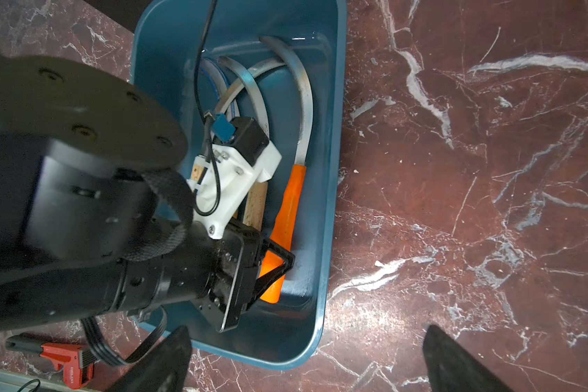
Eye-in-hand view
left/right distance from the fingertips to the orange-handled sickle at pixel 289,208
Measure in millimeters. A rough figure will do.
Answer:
19 millimeters left
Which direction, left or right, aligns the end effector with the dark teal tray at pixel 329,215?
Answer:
right
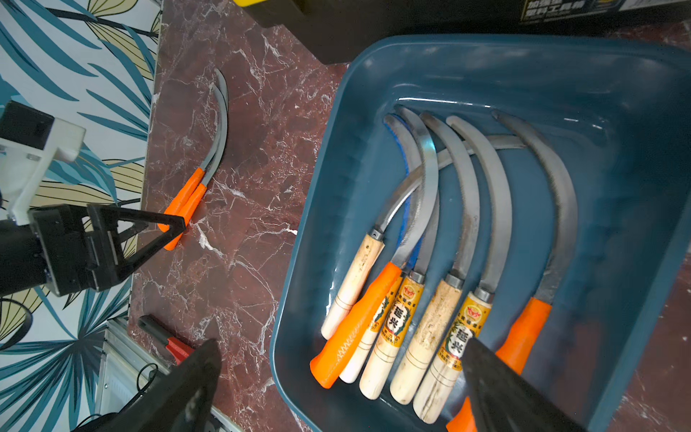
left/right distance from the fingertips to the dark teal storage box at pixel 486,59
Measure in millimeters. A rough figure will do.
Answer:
113 millimeters right
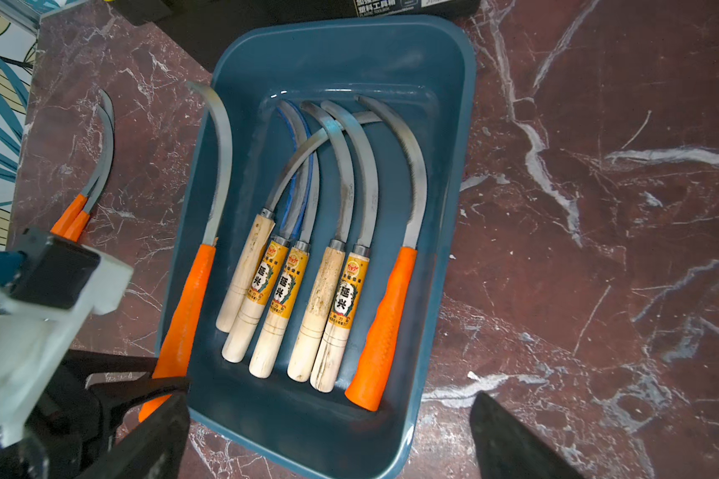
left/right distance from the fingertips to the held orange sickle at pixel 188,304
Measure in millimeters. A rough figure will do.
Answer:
116 millimeters left
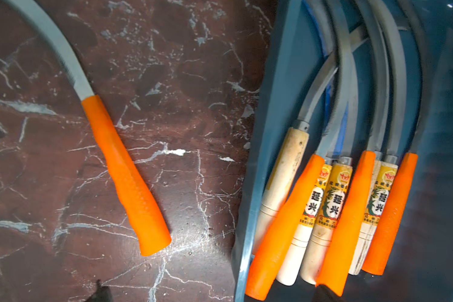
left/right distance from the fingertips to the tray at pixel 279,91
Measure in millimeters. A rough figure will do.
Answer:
44 millimeters right
